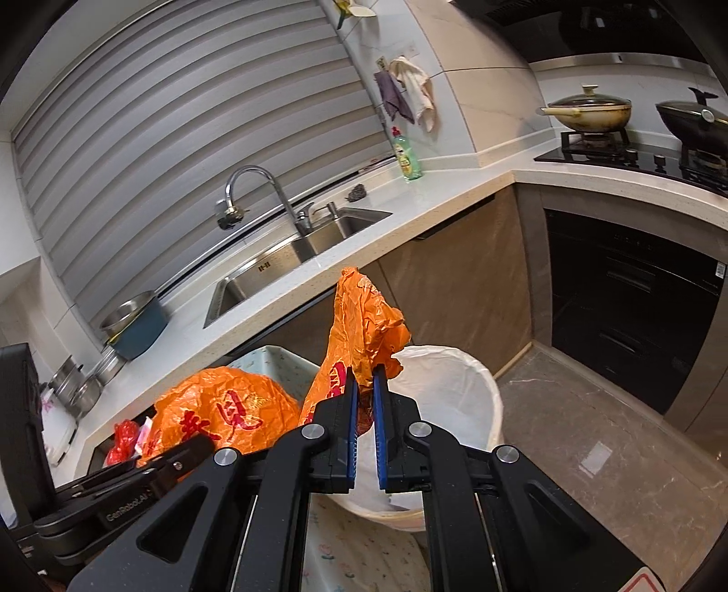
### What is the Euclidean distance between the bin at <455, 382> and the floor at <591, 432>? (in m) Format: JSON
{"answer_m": 0.792}

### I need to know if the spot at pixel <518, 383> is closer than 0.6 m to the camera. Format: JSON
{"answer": false}

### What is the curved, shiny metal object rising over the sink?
A kitchen faucet

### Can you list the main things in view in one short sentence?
I can see a sink with a faucet, a window blind, orange plastic bags, a lined bin, a green bottle, hanging cloths, two pans on a stove, and a black gripper.

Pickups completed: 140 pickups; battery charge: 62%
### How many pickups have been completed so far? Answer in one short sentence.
So far, 140 pickups have been completed.

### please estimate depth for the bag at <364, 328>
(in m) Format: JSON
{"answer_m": 0.118}

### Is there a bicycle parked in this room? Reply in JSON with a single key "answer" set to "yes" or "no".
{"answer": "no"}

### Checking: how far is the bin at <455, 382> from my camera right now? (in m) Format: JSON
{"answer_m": 0.398}

